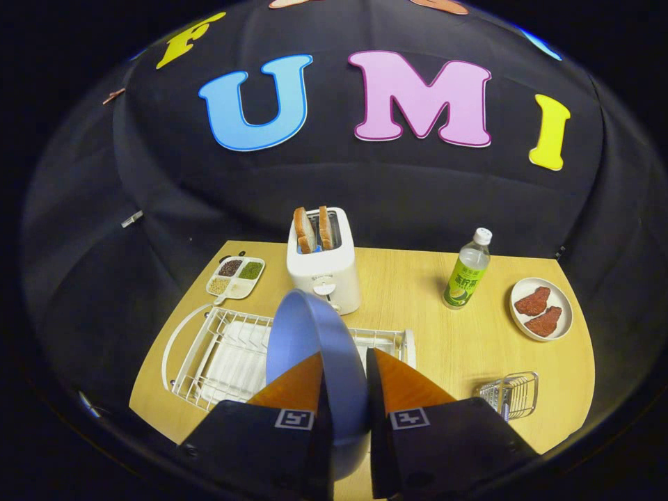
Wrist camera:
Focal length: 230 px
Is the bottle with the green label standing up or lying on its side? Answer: The bottle is standing upright.
Judging from the image, how far is the wooden counter at [431, 333] from the spot at pixel [165, 216]? Use a full sentence. Answer: In the real scene, the wooden counter at [431, 333] and the spot at pixel [165, 216] are separated by 94.9 centimeters, point to point.
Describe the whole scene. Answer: A gripper holds a blue dish over a white dish rack on a light wooden table. Around it are a white toaster with bread in it, a bottle with a green label, a divided dish of small items, a small wire basket and a plate with two reddish-brown pieces of food. Behind the table hangs a dark cloth with large colorful letters on it.
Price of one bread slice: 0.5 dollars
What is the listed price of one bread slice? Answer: 0.5 dollars
camera distance: the spot at pixel [402, 209] less than the wooden counter at [431, 333]? (Y/N) Answer: N
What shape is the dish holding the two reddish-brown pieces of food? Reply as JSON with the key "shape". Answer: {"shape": "round"}
